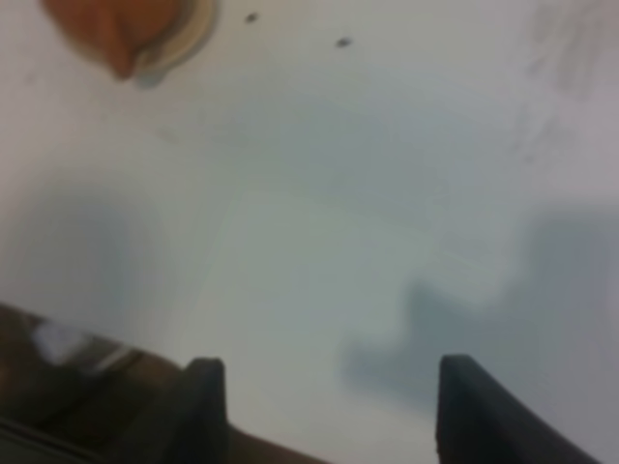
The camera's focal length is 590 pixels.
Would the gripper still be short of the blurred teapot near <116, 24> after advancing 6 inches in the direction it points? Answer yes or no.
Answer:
yes
